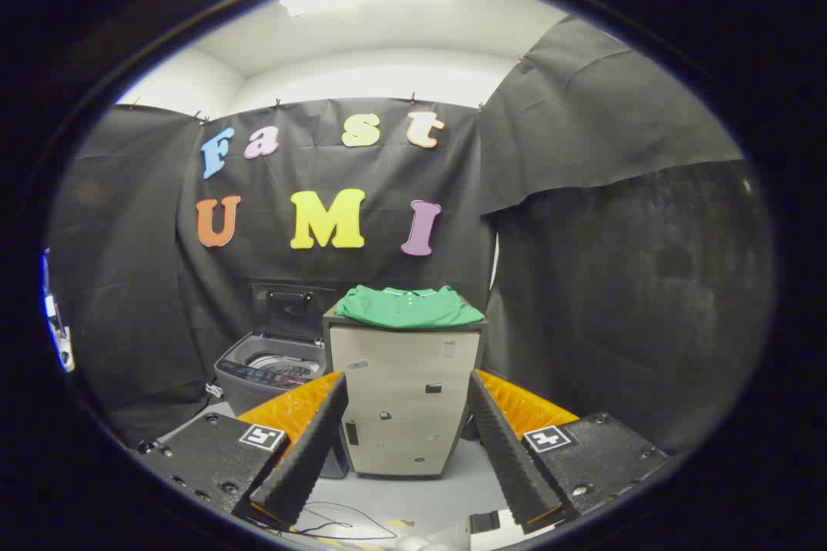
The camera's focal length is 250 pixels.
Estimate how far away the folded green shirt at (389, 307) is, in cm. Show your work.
Real span ~ 33.3 cm
Opposite edges: (333, 307), (474, 307)
Span in the image = 474 - 333 = 141 px
Depth = focal length * real span / span in the image = 250 * 33.3 / 141 = 59.0 cm
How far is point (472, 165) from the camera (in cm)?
104.3
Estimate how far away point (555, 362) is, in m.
0.633
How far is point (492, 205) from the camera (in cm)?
91.6
